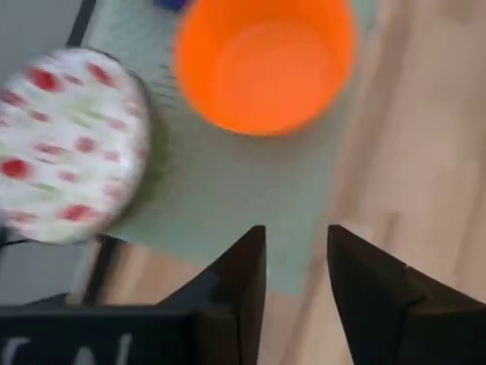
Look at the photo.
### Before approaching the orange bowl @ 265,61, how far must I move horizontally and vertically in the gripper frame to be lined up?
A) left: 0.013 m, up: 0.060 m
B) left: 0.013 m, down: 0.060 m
A

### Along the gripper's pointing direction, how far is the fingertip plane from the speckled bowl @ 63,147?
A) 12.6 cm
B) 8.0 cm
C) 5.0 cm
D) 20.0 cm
A

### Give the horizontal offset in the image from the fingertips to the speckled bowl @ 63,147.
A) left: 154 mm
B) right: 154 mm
A

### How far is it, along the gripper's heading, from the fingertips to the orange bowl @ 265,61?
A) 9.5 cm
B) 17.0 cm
B

